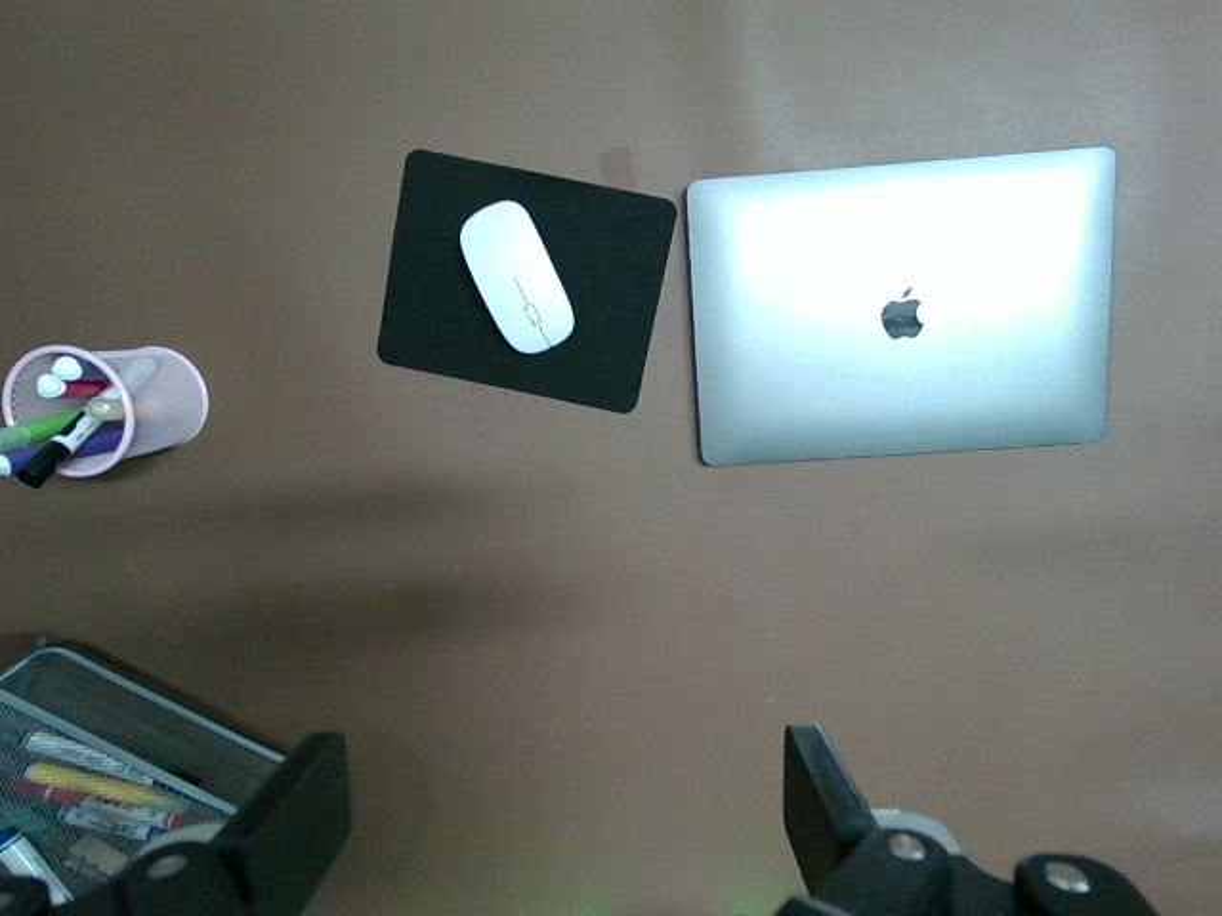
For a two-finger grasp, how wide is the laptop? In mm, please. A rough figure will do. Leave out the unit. 209
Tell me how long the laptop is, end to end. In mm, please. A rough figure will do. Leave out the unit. 300
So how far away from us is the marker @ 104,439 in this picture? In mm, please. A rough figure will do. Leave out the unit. 512
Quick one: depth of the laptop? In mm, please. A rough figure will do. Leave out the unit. 540
